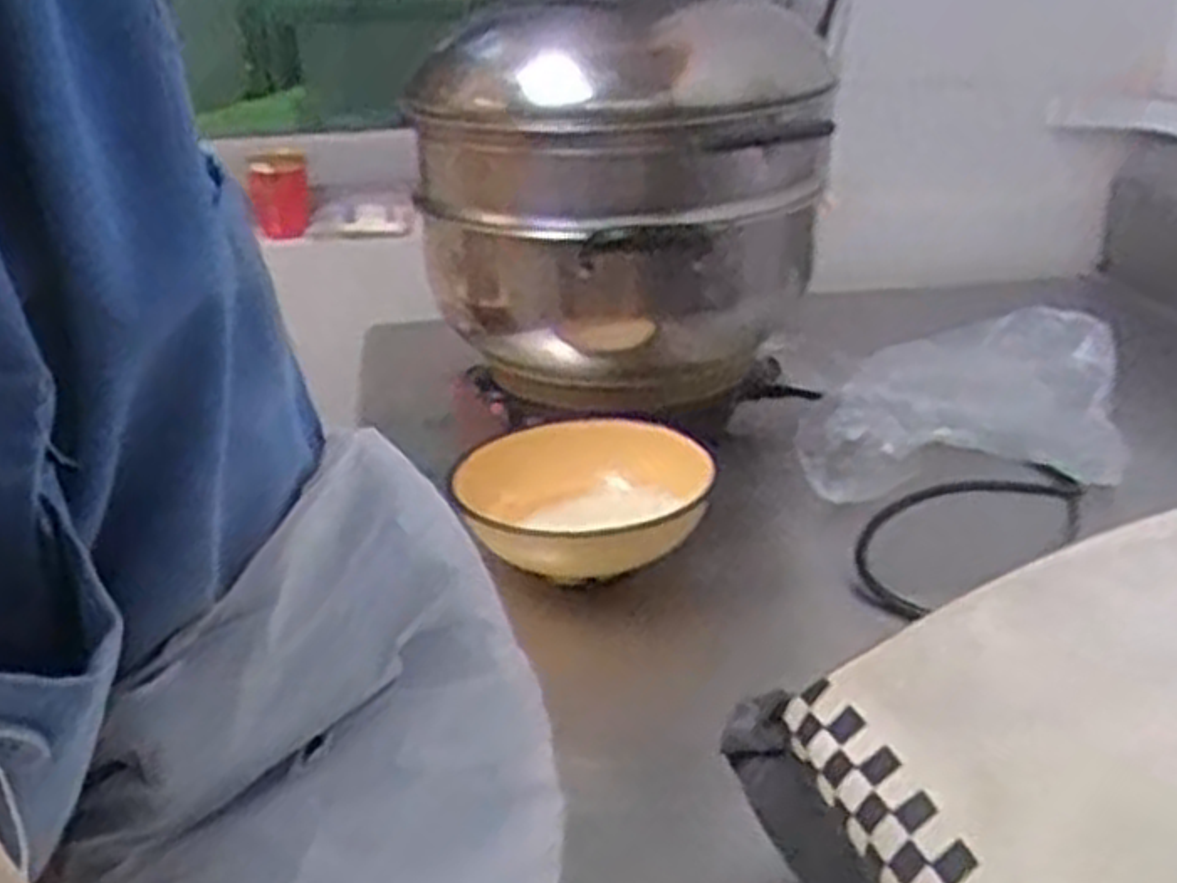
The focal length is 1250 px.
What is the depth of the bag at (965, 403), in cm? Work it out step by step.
Edge pixels: (798, 424), (1111, 405)
Physical span: about 24.5 cm
Span in the image = sqrt((1111 - 798)^2 + (424 - 405)^2) = 314 px
Distance from the camera = focal length * physical span / span in the image = 1250 * 24.5 / 314 = 97.5 cm
